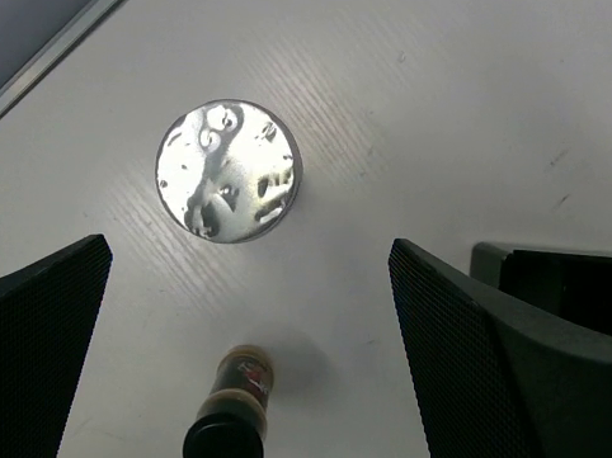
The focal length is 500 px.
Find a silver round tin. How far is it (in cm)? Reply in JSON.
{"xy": [229, 169], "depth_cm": 19.3}
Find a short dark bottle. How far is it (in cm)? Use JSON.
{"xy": [231, 420], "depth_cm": 24.5}
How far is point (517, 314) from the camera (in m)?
0.089
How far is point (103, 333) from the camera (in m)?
0.355
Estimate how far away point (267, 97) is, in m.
0.339
